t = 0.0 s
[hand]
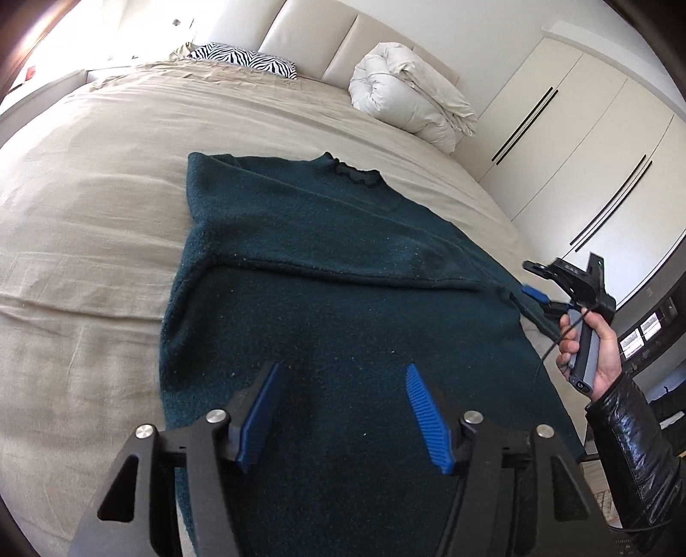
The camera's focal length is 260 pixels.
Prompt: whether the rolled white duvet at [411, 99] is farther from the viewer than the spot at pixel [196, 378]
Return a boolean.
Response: true

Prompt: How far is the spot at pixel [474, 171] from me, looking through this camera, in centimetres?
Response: roughly 190.8 centimetres

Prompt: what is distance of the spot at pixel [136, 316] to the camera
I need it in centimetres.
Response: roughly 12.2 centimetres

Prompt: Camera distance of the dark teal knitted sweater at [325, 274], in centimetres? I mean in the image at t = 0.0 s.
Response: roughly 21.0 centimetres

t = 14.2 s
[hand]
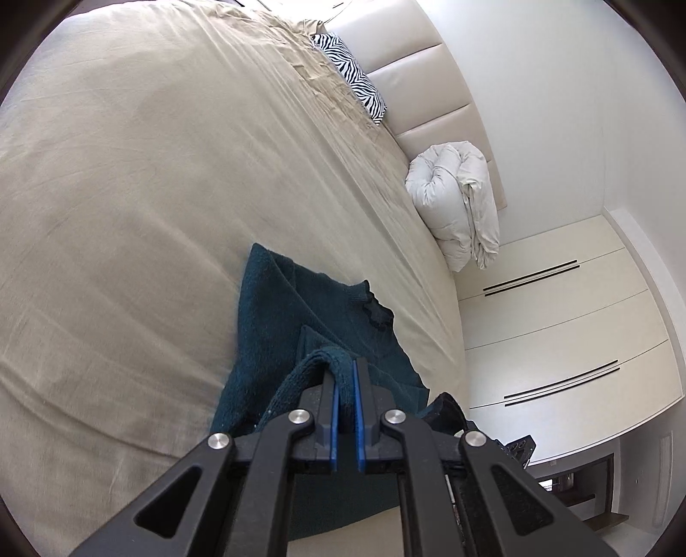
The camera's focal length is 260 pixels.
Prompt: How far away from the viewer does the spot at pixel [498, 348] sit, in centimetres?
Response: roughly 175.5 centimetres

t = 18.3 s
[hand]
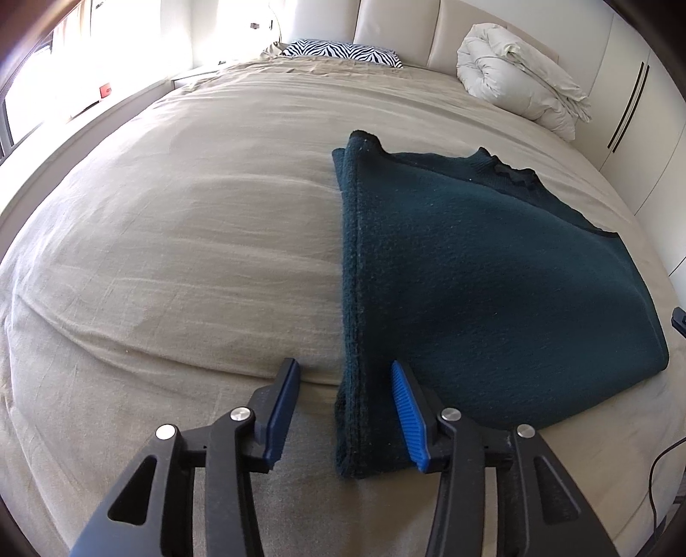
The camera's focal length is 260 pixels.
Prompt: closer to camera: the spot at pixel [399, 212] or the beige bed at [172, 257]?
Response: the beige bed at [172, 257]

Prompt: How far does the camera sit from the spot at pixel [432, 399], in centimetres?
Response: roughly 8.5 centimetres

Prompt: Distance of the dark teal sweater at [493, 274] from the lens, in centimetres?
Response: roughly 15.1 centimetres

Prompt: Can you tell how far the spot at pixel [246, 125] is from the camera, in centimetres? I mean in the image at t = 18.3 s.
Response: roughly 26.6 centimetres

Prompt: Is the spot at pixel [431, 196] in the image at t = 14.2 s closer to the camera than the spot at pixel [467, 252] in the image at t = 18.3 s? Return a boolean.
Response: false

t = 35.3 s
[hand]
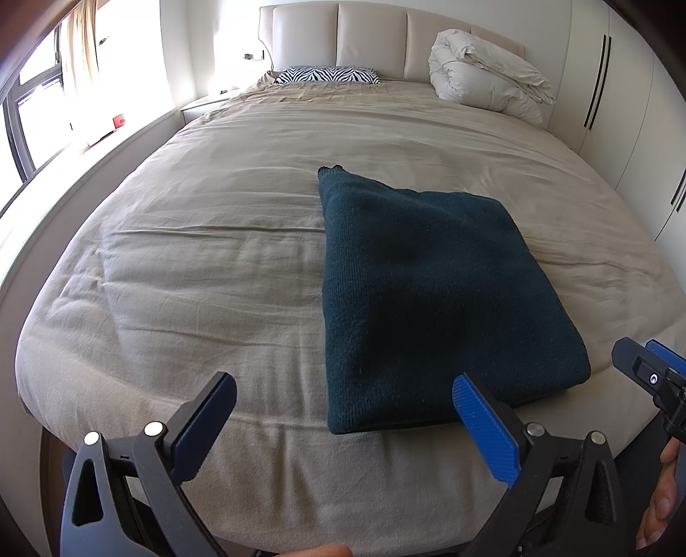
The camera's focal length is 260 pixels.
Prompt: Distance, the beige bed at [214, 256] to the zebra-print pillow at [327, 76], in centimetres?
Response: roughly 147.3 centimetres

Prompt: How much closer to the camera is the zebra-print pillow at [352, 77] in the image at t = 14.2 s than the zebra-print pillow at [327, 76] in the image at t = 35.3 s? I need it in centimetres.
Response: 15.7 centimetres

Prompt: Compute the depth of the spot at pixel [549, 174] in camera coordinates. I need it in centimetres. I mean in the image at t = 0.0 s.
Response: roughly 131.6 centimetres

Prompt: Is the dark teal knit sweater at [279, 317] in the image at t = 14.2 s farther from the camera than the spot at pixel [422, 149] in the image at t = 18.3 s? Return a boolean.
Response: false

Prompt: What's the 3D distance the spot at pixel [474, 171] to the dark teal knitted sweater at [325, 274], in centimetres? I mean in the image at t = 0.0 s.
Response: roughly 232.0 centimetres

